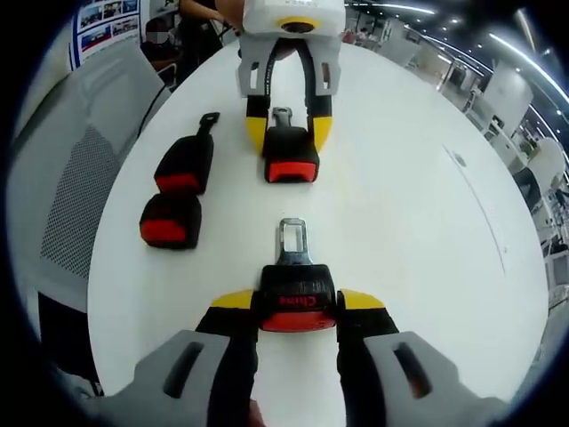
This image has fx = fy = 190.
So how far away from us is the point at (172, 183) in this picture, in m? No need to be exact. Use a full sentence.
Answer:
The distance between the lens and the point at (172, 183) is 0.15 metres.
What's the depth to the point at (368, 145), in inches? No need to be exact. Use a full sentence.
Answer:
The point at (368, 145) has a depth from the camera of 10 inches.
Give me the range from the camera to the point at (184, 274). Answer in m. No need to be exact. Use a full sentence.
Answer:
Measured from the camera, the point at (184, 274) is 0.13 metres away.
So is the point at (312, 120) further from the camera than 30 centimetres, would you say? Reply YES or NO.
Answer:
NO
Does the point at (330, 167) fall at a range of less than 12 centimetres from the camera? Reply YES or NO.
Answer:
NO
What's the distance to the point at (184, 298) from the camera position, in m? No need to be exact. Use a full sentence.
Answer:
Measured from the camera, the point at (184, 298) is 0.12 metres away.
